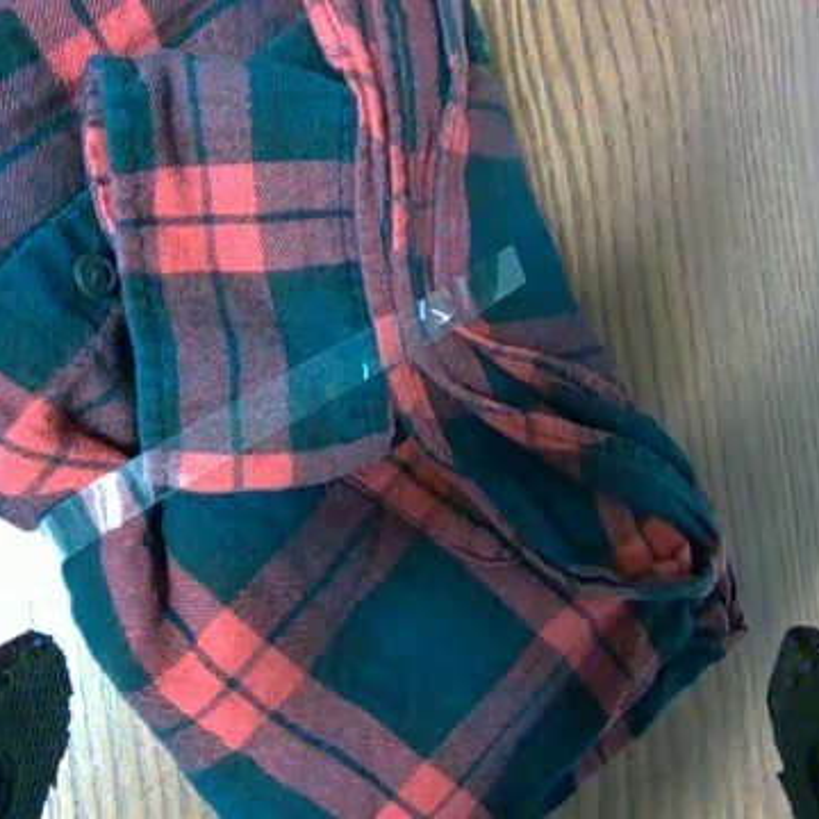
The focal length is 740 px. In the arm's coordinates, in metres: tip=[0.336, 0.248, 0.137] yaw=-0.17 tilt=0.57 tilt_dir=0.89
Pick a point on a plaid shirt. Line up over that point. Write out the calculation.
Plaid shirt: at (333, 458)
Where the gripper would land: (285, 555)
Gap right in the image ≈ 0.013 m
Gap up in the image ≈ 0.025 m
Image right, in the arm's axes = (cos(yaw), sin(yaw)) = (cos(-0.17), sin(-0.17)) = (0.986, -0.169)
Image up, in the arm's axes = (-sin(yaw), cos(yaw)) = (0.169, 0.986)
Move = gap right × image right + gap up × image up = 0.013 × (0.986, -0.169) + 0.025 × (0.169, 0.986) = (0.017, 0.022) m
Goal = tip + move = (0.336, 0.248) + (0.017, 0.022) = (0.353, 0.270) m
Length of the move = √(0.017² + 0.022²) = 0.028 m
Lined up already (within 0.02 m)? 0.028 ≥ 0.02, so no
